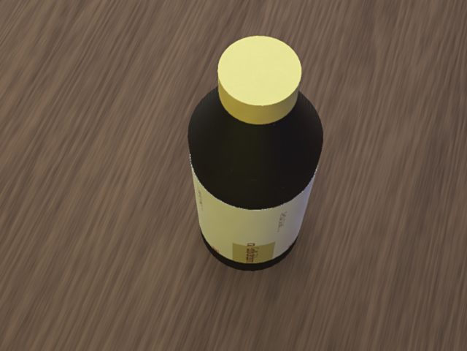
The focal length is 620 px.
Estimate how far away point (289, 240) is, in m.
0.323
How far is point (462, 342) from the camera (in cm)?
33.1
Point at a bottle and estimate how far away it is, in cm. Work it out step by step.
Location: (254, 155)
Endpoints: (188, 135), (316, 170)
Apparent size = √((316 − 188)² + (170 − 135)²) = 133 px
Physical size ≈ 5.6 cm
Distance from the camera = focal length × physical size / apparent size = 620 × 5.6 / 133 = 26.1 cm
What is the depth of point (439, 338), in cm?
33.2
